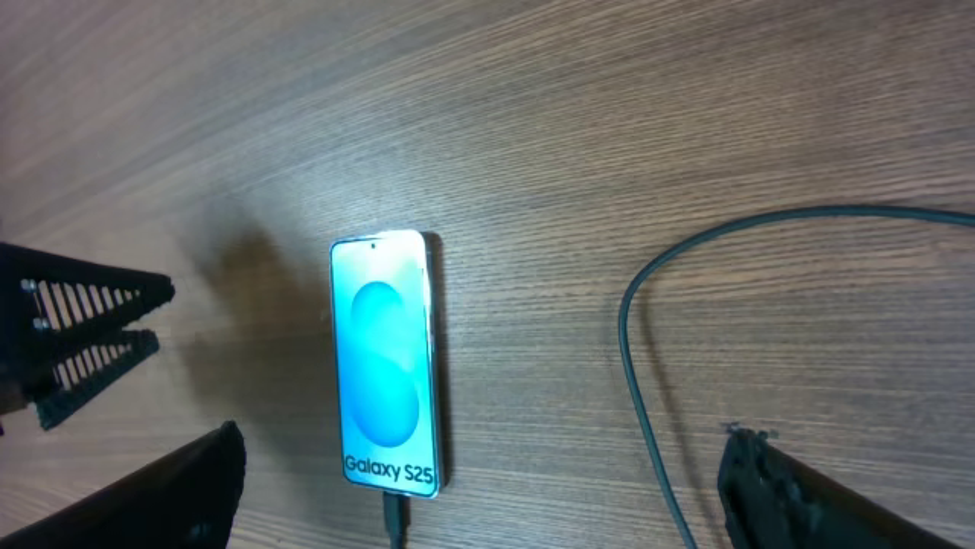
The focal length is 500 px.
true length of the phone at pixel (384,317) ... 15 cm
depth at the phone at pixel (384,317) ... 28 cm
